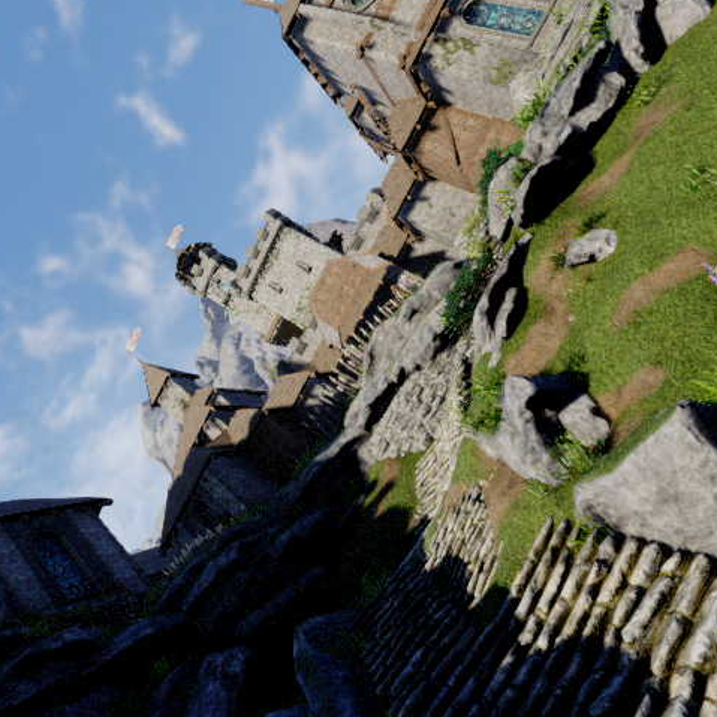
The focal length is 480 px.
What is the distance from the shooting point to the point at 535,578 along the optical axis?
805 cm

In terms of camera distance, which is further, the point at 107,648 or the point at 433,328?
the point at 433,328

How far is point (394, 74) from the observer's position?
2689 cm

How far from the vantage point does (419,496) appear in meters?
17.0

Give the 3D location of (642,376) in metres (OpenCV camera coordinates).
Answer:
(4.73, 0.31, 8.52)

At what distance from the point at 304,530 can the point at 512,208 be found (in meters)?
13.7

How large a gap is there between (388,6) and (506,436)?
25.5 metres

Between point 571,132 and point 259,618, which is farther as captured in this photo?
point 259,618

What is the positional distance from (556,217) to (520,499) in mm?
7748

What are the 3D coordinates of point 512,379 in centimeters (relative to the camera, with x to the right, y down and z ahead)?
(297, 42, 970)

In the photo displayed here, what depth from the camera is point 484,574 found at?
967 cm

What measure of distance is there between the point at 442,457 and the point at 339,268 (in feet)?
63.5

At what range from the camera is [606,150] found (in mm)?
13325

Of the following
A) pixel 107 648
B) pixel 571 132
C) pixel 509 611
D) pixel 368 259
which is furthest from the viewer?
pixel 368 259

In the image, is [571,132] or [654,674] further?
[571,132]

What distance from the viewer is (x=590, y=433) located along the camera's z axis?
898 cm

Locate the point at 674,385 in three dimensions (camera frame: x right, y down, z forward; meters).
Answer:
(4.77, 0.42, 7.78)

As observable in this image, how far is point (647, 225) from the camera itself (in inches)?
407

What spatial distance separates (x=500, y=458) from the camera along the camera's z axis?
1101 cm

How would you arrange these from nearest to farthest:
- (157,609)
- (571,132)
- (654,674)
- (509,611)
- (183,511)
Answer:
(654,674) < (509,611) < (571,132) < (157,609) < (183,511)

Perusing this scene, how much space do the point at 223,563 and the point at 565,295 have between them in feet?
46.5

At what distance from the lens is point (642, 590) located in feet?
21.7

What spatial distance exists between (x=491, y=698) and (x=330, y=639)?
719cm
